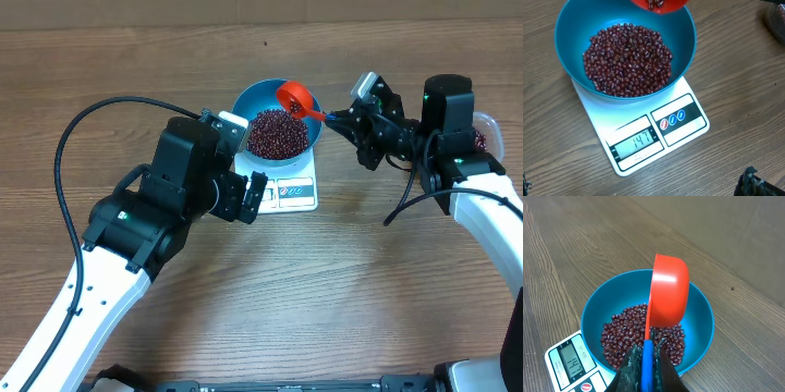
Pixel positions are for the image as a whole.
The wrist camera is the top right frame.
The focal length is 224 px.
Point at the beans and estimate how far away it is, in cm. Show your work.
Pixel: (628, 60)
Edge pixels: (583, 60), (672, 60)
Apparent span = 672 - 583 = 89 px
Physical span ≈ 12.6 cm
Depth = focal length * physical span / apparent span = 224 * 12.6 / 89 = 31.7 cm
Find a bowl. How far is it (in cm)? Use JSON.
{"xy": [569, 22], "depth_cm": 28.5}
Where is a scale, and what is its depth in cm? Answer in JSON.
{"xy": [621, 121], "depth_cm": 31.7}
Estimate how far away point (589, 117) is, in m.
0.318
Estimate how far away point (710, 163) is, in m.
0.327
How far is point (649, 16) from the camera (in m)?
0.328
